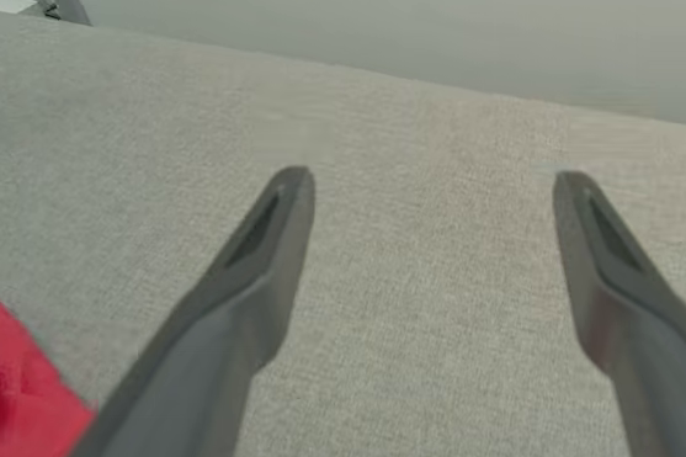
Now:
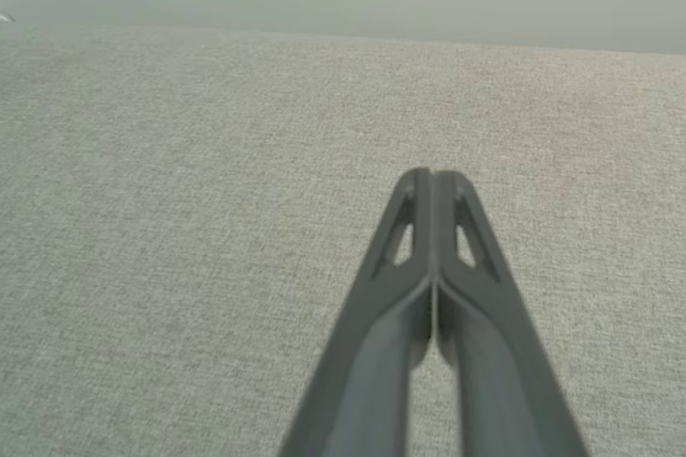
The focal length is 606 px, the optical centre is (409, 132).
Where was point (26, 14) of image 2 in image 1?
out of view
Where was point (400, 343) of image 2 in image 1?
on the gripper
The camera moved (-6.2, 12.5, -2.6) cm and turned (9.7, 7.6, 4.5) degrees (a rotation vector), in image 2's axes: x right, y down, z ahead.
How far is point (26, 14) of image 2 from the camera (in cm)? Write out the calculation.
In image 1: out of view, so can't triangulate
Estimated depth ≈ 81.6 cm
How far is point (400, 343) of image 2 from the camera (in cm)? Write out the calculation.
In image 1: it moves with the camera, so can't triangulate
Estimated depth ≈ 7.2 cm
